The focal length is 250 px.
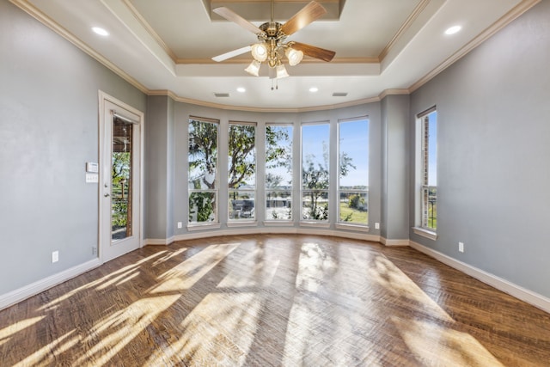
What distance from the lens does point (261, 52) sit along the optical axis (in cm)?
245

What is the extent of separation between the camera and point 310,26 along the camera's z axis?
10.2ft

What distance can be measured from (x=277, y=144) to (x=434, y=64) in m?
3.26

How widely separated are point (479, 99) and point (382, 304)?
2.68 meters

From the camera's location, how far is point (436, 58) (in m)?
3.47

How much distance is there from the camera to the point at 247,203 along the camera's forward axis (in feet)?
18.8

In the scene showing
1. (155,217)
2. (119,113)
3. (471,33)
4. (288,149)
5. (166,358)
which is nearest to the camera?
(166,358)

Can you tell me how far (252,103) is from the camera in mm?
5375

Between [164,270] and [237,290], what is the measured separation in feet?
4.04

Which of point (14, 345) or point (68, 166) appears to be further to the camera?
point (68, 166)

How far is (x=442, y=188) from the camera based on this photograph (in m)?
3.75

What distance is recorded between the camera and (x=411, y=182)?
4555 millimetres

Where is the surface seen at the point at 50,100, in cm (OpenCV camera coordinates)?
(-244, -90, 273)

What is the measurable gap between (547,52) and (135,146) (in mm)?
5365

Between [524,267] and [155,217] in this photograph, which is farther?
[155,217]

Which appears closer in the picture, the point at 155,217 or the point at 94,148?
the point at 94,148

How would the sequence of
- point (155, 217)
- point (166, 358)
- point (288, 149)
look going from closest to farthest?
1. point (166, 358)
2. point (155, 217)
3. point (288, 149)

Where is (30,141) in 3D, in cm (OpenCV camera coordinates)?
(-245, -42, 252)

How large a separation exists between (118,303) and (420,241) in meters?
4.40

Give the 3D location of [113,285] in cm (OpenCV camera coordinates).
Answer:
(-180, 115, 281)

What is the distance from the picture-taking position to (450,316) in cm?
216

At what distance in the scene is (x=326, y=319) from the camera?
2.11m

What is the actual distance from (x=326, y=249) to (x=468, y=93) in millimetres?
3004
